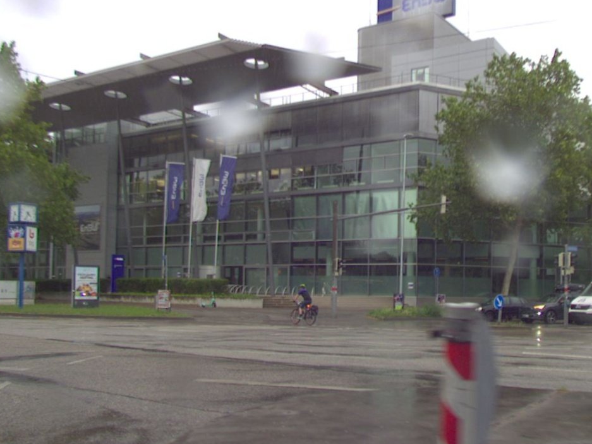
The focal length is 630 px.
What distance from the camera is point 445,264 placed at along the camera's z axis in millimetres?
48083

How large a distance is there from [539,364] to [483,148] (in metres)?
25.8

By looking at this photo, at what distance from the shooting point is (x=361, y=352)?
13.8 meters

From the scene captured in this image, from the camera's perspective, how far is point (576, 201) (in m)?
36.5

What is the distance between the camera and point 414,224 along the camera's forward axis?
39.5m

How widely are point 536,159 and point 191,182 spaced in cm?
2803

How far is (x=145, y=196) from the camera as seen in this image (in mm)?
69052

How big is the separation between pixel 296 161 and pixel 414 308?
66.2ft

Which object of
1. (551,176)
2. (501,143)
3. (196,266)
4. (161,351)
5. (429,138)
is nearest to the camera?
(161,351)

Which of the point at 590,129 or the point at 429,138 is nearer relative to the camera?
the point at 590,129

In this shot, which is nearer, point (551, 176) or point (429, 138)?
point (551, 176)

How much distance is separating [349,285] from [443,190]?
29.0 meters

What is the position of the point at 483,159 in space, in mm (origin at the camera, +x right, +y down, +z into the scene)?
(10961, -3550, 36293)

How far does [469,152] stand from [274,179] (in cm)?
2016

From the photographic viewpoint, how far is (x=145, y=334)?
18.2 metres

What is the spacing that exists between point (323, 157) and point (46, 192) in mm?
21281

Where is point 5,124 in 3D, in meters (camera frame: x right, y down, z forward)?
(-18.51, -6.01, 42.70)

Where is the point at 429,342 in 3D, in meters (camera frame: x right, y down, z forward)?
(3.73, 3.28, 17.24)

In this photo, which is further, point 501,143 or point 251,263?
point 251,263

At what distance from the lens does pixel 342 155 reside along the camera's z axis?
52.2 meters

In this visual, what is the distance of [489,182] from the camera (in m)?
34.2

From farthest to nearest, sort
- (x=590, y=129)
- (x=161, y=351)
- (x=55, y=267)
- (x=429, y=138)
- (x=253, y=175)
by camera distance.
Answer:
(x=55, y=267), (x=253, y=175), (x=429, y=138), (x=590, y=129), (x=161, y=351)

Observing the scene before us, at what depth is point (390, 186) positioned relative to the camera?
49121 millimetres
